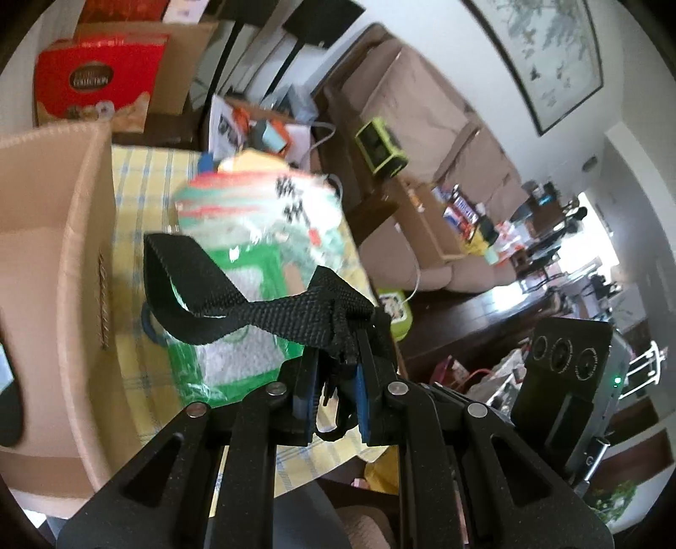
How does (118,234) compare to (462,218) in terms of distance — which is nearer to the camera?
(118,234)

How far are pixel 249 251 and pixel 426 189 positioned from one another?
3.187ft

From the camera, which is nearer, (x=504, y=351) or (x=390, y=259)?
(x=390, y=259)

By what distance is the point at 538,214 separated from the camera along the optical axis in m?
2.174

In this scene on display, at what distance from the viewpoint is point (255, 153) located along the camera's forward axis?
1.004 feet

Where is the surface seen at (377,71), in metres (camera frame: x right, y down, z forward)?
(0.154, -0.732, 0.735)

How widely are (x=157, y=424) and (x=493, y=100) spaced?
6.068ft

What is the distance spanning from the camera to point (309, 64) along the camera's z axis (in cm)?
81.8

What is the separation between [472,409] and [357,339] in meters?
0.054

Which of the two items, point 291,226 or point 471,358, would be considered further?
point 471,358

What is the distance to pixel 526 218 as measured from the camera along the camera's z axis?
220.9cm

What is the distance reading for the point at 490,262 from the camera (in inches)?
54.73

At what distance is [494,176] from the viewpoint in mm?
1357

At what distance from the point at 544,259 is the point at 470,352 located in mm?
2846

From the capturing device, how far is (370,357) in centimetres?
9.3

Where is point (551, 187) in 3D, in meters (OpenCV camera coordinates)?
(2.446, -0.957, 2.086)

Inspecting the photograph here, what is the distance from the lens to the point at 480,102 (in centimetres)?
111.5

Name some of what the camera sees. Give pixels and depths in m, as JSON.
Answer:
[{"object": "beige sofa", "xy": [423, 139], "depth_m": 0.915}]
